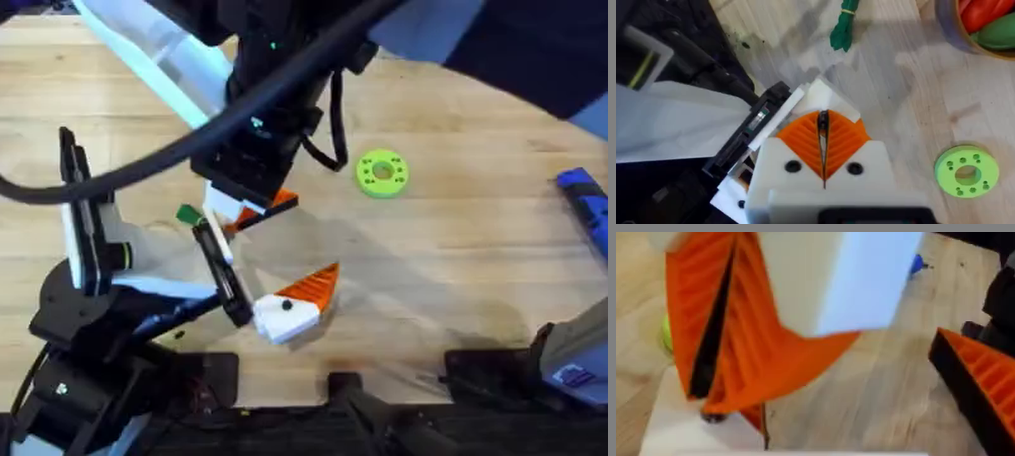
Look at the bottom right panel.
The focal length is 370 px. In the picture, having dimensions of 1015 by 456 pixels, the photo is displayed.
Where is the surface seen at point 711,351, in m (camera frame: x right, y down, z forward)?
(-0.040, 0.003, 0.140)

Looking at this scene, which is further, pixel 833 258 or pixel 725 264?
pixel 725 264

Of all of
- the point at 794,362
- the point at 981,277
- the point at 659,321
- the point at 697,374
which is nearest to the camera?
the point at 794,362

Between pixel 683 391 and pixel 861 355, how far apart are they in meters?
0.34

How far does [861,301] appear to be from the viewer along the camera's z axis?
0.326ft

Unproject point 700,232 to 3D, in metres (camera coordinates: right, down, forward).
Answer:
(-0.044, -0.043, 0.135)

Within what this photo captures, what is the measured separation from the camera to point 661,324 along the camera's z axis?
1.353ft

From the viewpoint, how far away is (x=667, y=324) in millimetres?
386

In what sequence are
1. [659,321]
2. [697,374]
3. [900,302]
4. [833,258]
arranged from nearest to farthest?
[833,258] < [697,374] < [659,321] < [900,302]

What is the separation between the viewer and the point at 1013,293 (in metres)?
0.40

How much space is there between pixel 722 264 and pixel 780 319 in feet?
0.15

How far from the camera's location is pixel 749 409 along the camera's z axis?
113mm

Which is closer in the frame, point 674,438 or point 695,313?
point 674,438

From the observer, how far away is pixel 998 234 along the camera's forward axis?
5.986ft

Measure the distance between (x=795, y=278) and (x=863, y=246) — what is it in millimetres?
19

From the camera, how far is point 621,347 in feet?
1.21

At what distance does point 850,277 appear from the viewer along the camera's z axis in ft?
0.31

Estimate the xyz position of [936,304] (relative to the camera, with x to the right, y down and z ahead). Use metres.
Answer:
(0.191, -0.065, 0.624)

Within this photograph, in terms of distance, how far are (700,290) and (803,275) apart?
0.06 metres

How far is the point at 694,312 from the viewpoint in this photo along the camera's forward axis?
0.466 feet

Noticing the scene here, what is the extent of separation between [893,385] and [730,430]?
1.165 ft

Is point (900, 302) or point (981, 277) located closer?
point (900, 302)

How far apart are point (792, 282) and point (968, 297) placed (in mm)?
636
